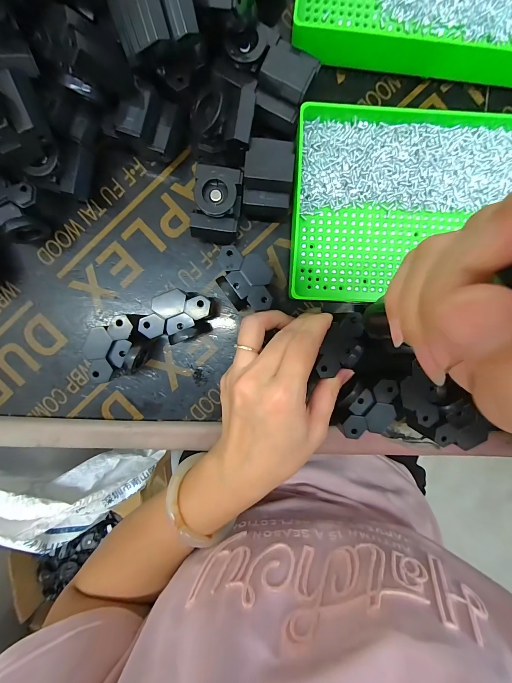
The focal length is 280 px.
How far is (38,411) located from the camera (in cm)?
26.6

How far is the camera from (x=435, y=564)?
0.711ft

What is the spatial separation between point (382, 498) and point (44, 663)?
1.009 ft

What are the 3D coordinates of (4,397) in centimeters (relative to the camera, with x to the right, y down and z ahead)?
(-23.8, 5.3, 26.9)

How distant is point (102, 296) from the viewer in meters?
0.259

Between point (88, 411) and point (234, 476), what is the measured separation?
0.529 ft

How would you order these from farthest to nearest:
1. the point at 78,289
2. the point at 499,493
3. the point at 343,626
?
the point at 499,493
the point at 78,289
the point at 343,626

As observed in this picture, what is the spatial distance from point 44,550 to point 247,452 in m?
0.430

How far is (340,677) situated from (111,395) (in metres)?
0.250

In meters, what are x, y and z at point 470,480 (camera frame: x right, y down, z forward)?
(0.785, 0.510, 1.035)

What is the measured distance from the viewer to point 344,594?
189 mm

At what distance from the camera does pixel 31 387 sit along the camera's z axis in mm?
266

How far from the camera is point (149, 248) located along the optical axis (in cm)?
25.8

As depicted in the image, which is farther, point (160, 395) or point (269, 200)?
point (160, 395)

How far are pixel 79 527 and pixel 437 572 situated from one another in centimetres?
49.3

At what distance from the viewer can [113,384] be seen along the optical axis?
0.266 meters

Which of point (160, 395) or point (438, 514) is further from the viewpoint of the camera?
point (438, 514)

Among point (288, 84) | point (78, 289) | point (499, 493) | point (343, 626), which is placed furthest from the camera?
point (499, 493)

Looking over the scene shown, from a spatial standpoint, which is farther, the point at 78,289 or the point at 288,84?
the point at 78,289

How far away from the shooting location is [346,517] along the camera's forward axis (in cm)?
26.8

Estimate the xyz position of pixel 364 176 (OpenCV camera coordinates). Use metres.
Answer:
(0.090, -0.137, 0.236)

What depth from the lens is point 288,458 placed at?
0.651 feet
